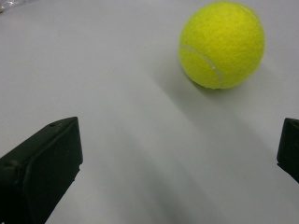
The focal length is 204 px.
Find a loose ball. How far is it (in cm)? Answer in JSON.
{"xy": [221, 44], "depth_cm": 13.4}
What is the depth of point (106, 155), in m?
0.15
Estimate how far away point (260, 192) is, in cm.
14.4
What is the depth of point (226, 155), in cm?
15.6
